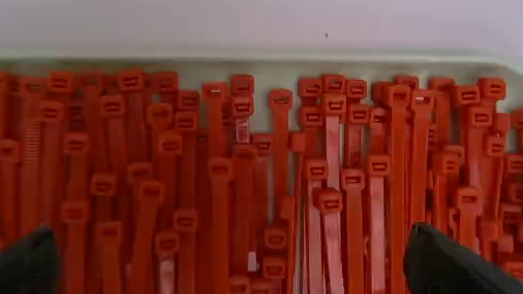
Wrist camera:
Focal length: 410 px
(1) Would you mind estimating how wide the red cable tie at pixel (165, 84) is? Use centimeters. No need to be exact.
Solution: 1cm.
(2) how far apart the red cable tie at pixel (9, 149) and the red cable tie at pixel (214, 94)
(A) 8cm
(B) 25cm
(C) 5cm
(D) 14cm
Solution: (A) 8cm
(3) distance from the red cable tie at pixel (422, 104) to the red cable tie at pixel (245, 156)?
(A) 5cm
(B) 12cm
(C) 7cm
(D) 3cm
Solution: (C) 7cm
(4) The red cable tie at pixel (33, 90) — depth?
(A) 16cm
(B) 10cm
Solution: (A) 16cm
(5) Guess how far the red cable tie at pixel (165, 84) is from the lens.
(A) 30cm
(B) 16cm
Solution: (B) 16cm
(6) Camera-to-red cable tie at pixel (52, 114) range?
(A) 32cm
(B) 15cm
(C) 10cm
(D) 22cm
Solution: (B) 15cm
